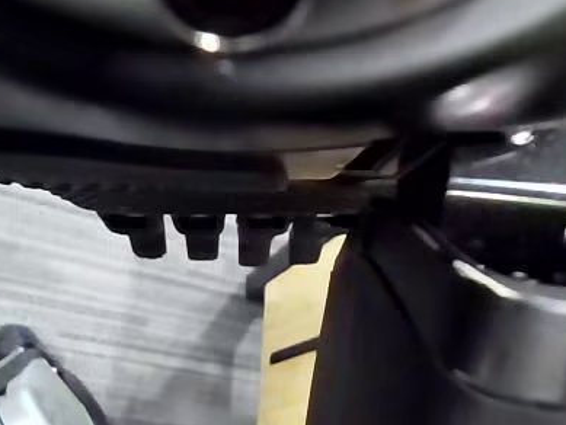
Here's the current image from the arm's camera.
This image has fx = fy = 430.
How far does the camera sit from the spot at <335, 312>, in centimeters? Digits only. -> 8.3
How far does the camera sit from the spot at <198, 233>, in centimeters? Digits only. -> 12.0
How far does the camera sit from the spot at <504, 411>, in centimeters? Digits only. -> 4.8
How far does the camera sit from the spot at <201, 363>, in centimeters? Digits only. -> 63.0
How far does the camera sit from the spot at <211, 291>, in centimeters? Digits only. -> 68.0
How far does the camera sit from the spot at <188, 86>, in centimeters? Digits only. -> 5.0
